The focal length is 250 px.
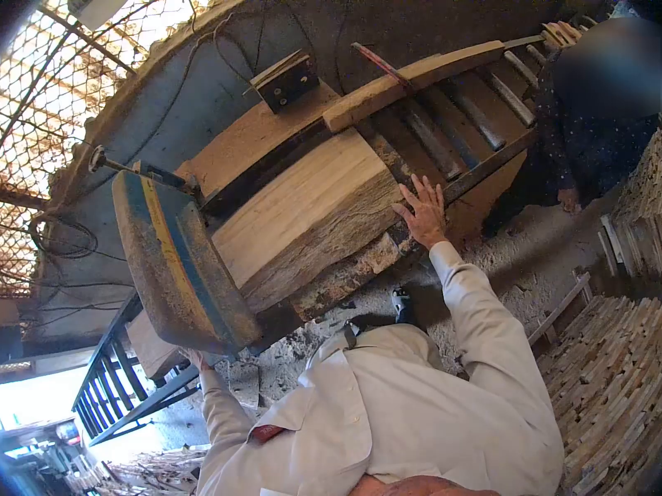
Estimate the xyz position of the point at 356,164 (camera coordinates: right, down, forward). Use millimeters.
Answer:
(65, -211, 612)

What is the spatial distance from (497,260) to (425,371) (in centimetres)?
141.1

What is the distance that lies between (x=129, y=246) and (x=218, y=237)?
0.30m

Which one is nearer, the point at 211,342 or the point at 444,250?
the point at 211,342

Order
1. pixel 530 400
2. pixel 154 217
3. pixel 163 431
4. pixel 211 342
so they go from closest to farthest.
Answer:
1. pixel 530 400
2. pixel 211 342
3. pixel 154 217
4. pixel 163 431

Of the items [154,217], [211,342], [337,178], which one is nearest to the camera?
[211,342]

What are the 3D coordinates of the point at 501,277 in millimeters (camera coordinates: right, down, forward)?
(1120, 179, 1386)

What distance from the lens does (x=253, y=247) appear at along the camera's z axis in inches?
25.21

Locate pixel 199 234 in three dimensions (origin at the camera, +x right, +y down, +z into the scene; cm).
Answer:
(-31.3, -3.6, 54.6)

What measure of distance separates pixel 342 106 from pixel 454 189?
0.36 meters

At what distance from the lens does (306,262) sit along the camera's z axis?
2.052 ft

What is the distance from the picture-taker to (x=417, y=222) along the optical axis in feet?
1.83

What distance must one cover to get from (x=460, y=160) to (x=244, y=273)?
2.181 feet

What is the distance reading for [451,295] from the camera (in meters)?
0.46

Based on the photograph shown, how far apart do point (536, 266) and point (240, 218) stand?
1813 mm

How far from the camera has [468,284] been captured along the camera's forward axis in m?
0.45

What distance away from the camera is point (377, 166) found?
60.5 centimetres

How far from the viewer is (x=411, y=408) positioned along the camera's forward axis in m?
0.24

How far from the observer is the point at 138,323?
2.365 ft

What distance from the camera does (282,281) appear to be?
2.084 ft

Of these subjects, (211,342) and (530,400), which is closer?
(530,400)

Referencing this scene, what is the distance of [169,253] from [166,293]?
0.373 ft

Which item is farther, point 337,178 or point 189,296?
point 337,178
